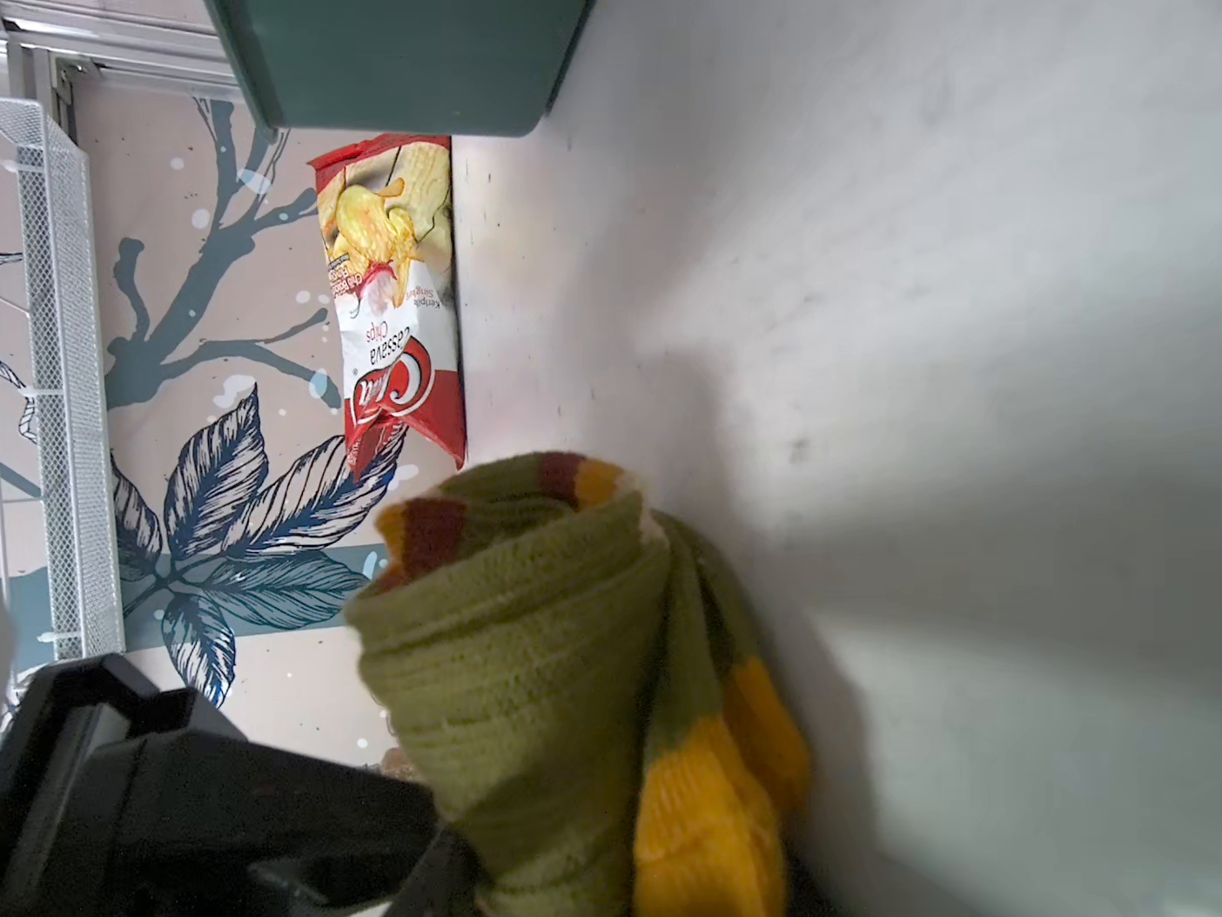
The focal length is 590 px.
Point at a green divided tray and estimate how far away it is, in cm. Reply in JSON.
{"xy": [425, 67], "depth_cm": 15.0}
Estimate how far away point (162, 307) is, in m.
0.594
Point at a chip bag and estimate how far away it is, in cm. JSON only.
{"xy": [384, 179], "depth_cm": 46.3}
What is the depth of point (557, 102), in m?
0.174
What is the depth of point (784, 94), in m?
0.072
